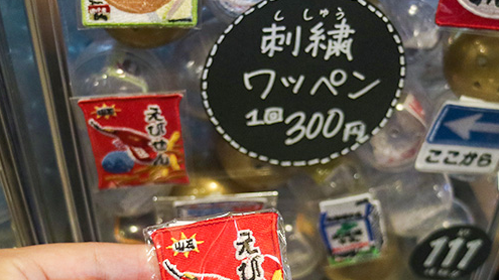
I need the actual distance from the gold capsule at x=491, y=66 to the black round sign at x=304, y=77, not the on-screen one. Answer: 11.4 cm
Is the camera more than 30 cm away from the black round sign at x=304, y=77? (yes/no) Answer: yes
What depth does the camera see the gold capsule at x=491, y=66 at? Answer: 47.9 cm
Please tell me whether point x=467, y=30 or point x=89, y=234 is farther from the camera. Answer: point x=89, y=234
What's the length of the vector from point x=379, y=99 to the blue sign card at x=469, y=139? Answer: 7.0 cm
Depth to point x=379, y=99, please. Answer: 49.1 cm
what is distance of point x=208, y=162 to the camera Answer: 52.8 cm
Give me the depth of the blue sign card at x=469, y=139. Answer: 51.3 cm
